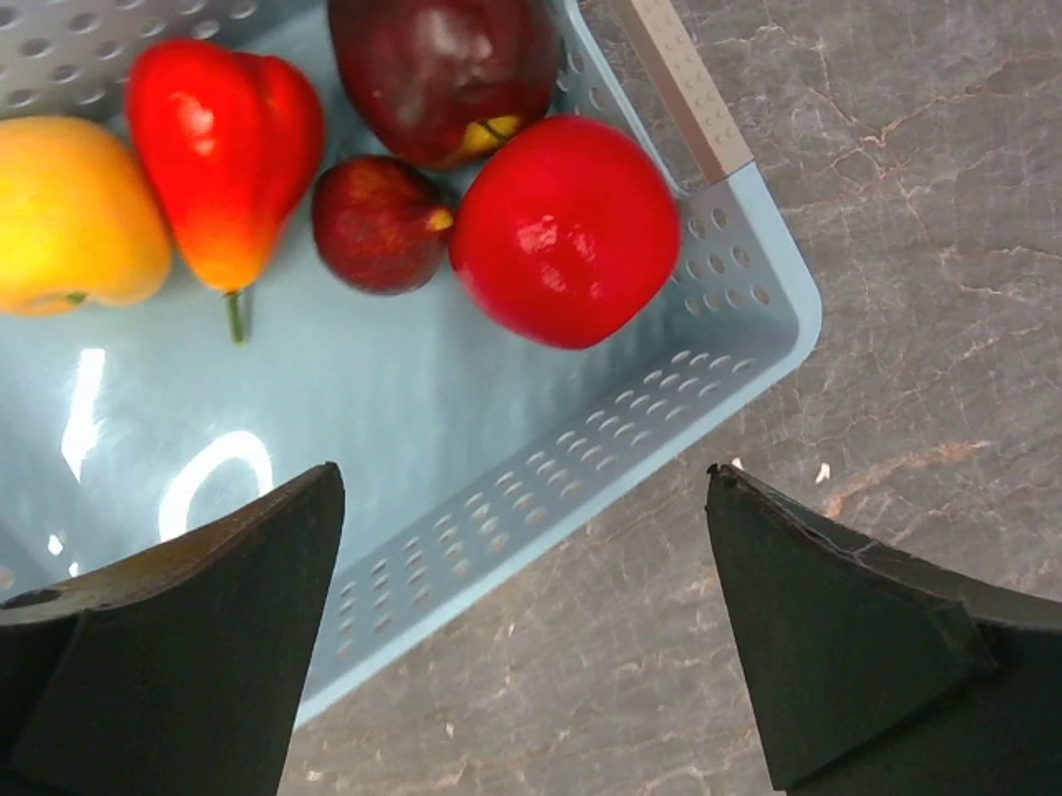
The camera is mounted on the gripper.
Suppose the frame gets spun around a half turn. Would the red round fruit @ (565, 229) then be to the left or right of the yellow fruit @ (67, 216)?
a. left b. right
Answer:
a. left
If x runs from the photo's left edge rightward, is the red pepper @ (224, 133)'s x minus the red round fruit @ (565, 229)'s x negative?
a. no b. yes
Answer:
b. yes
